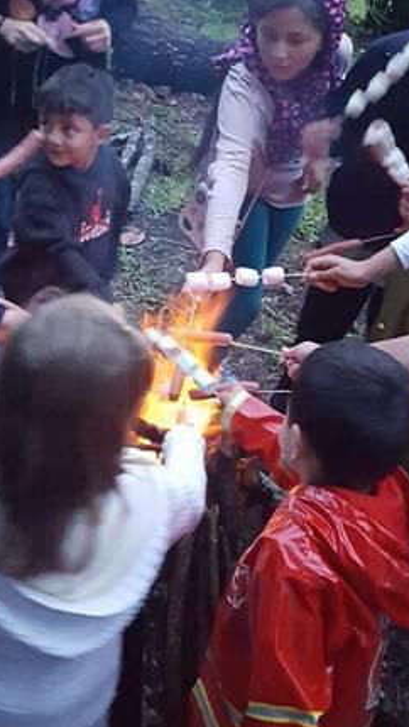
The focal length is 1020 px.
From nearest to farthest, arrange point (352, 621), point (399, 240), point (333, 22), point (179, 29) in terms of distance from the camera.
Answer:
point (352, 621)
point (399, 240)
point (333, 22)
point (179, 29)

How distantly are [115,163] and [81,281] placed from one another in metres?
0.44

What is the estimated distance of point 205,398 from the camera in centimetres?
215

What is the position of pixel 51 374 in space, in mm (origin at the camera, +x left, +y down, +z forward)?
(216, 15, 1449)

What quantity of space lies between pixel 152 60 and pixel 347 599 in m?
5.60

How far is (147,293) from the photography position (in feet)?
15.0

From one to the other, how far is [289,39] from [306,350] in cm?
121

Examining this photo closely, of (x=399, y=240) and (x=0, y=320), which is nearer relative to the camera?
(x=0, y=320)

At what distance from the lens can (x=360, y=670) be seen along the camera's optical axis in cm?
178

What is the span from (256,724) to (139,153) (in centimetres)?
416

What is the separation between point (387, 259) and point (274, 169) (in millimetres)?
796

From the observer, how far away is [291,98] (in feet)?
10.2

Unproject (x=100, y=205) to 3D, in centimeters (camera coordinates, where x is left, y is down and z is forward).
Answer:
(30, -46, 293)

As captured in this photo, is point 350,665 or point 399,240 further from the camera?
point 399,240

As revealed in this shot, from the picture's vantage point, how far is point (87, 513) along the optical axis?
1.56 m

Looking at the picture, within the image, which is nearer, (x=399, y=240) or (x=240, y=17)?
(x=399, y=240)

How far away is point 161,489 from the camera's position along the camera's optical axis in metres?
1.70

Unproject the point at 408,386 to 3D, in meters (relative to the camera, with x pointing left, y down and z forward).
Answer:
(-0.34, 0.04, 1.73)

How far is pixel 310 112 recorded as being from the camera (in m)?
3.18

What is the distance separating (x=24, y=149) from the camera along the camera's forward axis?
2822 mm

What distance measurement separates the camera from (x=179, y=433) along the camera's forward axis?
1.93m

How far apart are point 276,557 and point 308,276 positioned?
1083mm

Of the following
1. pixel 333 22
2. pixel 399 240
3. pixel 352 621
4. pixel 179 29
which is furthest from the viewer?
pixel 179 29
